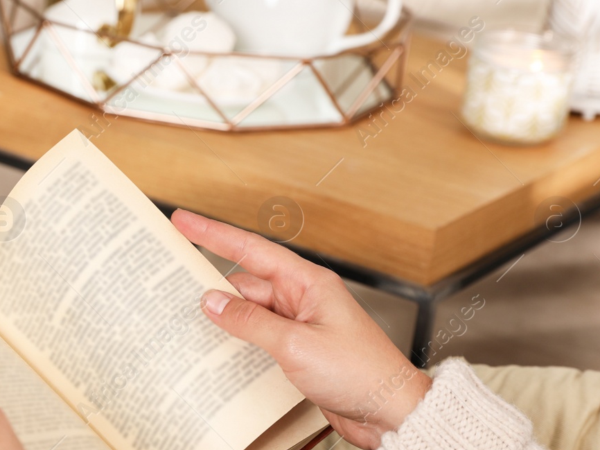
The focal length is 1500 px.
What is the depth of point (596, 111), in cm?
115.4
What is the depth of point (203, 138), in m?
1.041
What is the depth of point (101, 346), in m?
0.734
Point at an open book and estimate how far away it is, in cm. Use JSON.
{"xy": [95, 358], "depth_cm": 73.6}
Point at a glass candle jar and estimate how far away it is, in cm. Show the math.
Location: (518, 86)
Edge pixels: (489, 138), (546, 34)
Apparent size = sqrt((546 - 489)^2 + (138 - 34)^2) = 119 px
Physical size ≈ 8.4 cm
Depth = focal length * physical size / apparent size = 1500 * 8.4 / 119 = 105.9 cm
